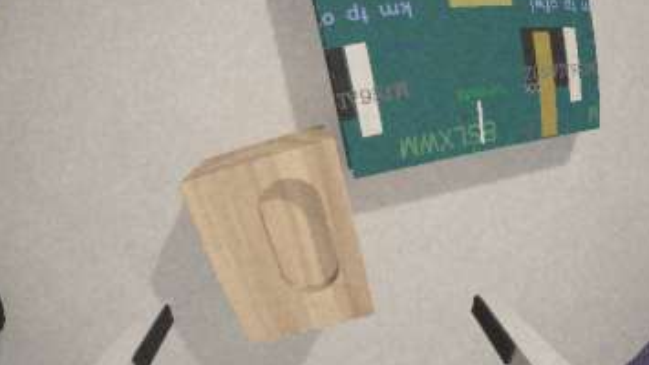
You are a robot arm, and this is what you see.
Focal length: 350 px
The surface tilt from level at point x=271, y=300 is 0°.
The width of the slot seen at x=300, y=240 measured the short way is 23 mm.
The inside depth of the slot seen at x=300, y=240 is 6 mm.
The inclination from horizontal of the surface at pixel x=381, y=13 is 0°.
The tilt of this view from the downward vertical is 18°.
